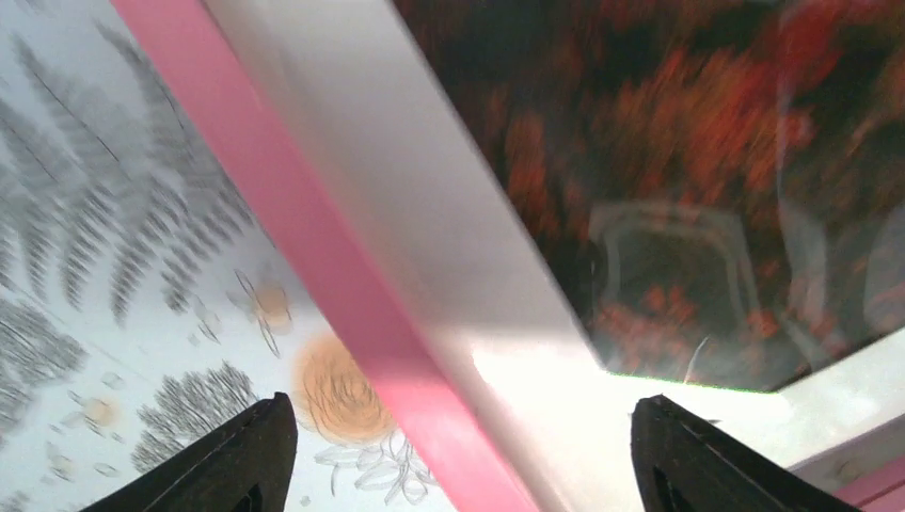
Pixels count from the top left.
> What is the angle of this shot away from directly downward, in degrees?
7
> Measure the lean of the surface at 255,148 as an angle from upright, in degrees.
87
